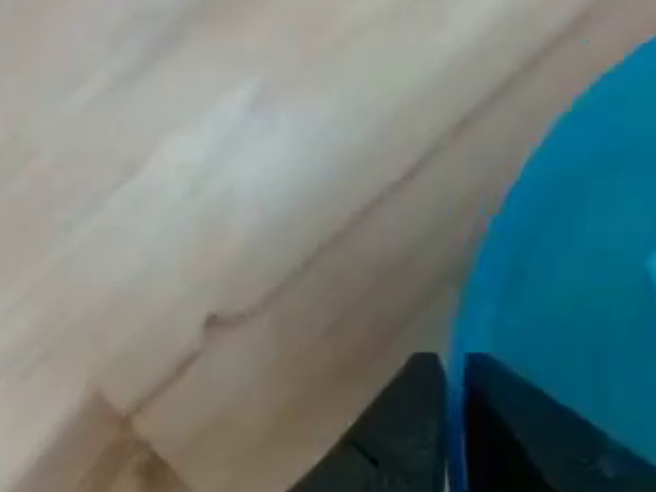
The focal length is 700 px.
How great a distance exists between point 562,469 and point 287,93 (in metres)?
0.10

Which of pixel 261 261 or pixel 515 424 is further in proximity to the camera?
pixel 261 261

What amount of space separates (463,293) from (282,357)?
0.129ft

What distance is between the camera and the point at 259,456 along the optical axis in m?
0.14

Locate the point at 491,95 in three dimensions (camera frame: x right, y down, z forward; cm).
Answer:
(3.5, -3.2, 14.6)

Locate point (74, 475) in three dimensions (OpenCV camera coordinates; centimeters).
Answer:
(-5.0, 4.6, 14.2)

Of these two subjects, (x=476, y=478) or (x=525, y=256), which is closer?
(x=476, y=478)

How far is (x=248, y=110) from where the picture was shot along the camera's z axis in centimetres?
14.4

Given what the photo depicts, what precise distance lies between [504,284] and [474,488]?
53 millimetres

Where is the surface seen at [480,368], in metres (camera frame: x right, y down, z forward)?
(0.022, 0.017, 0.097)

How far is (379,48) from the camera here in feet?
0.48

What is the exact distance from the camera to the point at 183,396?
143 mm

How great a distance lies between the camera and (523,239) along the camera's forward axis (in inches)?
5.31

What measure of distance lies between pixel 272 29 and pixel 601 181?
0.07 m

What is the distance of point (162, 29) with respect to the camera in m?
0.14

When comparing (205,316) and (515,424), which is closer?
(515,424)

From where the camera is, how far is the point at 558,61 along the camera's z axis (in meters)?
0.15

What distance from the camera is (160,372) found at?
0.469 feet

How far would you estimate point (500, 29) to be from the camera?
146 mm

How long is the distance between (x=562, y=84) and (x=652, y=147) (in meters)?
0.03

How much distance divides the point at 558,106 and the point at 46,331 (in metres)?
0.12
